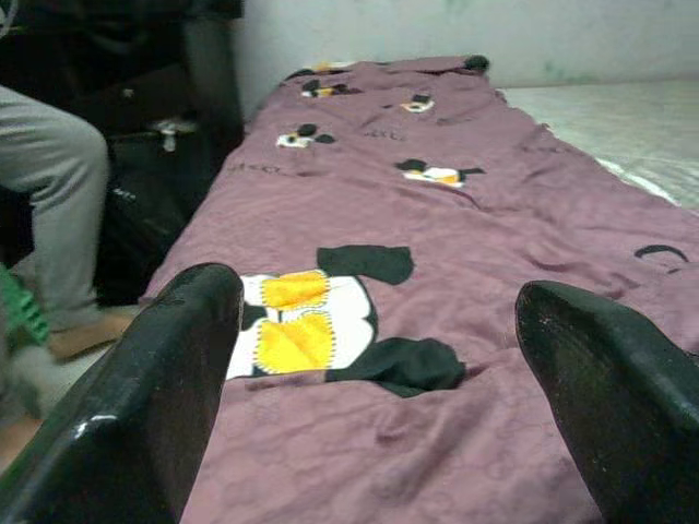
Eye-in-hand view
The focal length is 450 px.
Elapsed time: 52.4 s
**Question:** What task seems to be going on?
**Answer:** Unclear; possibly handling the bedding

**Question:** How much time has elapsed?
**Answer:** 52.4 s

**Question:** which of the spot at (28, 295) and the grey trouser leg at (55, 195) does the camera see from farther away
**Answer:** Looks like the spot at (28, 295).

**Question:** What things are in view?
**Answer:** Patterned mauve cloth, gripper fingers, person's leg, bare foot, dark bag-like items, green object, pale wall

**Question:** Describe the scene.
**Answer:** A mauve cloth with black, white and yellow cartoon prints is spread over a long flat surface, with two dark gripper fingers in the foreground. On the left, someone in grey trousers is partly visible near dark bag-like items. A pale wall is in the background.

